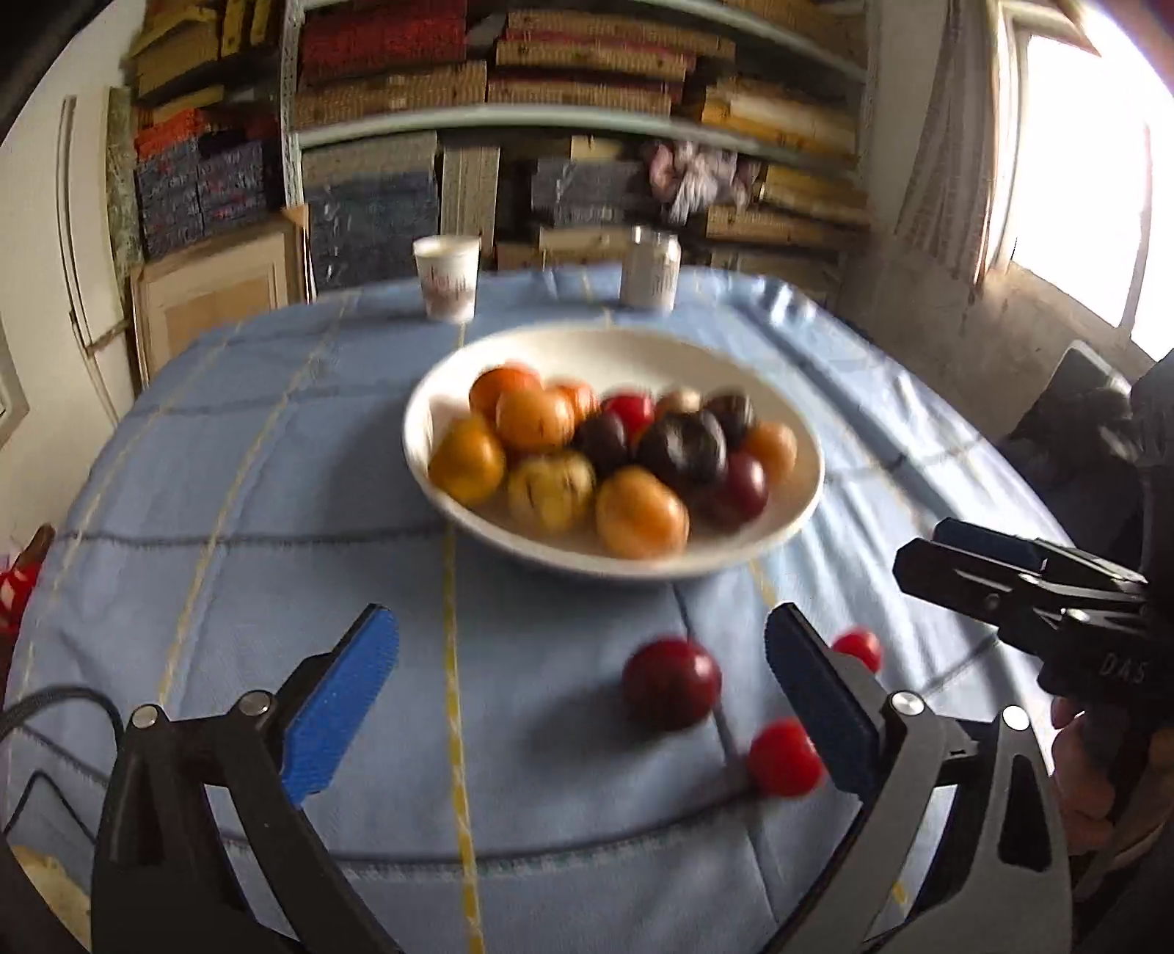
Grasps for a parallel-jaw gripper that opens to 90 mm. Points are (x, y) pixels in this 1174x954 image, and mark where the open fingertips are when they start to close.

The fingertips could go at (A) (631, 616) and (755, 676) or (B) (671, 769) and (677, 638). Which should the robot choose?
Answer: B

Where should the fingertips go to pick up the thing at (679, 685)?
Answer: [[598, 660], [727, 732]]

